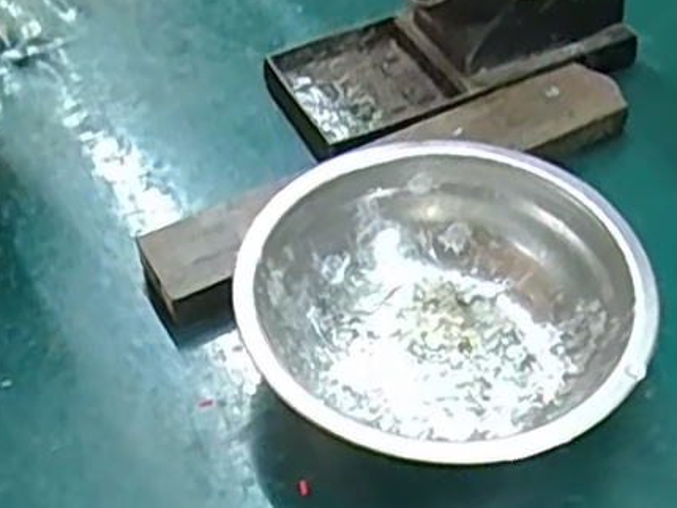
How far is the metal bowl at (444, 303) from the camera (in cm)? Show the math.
Edge pixels: (233, 303), (660, 303)
Actual size: about 14.0 cm
Size in the image = 660 - 233 = 427 px
Focal length: about 1010 px
Depth = focal length * actual size / size in the image = 1010 * 14.0 / 427 = 33.1 cm
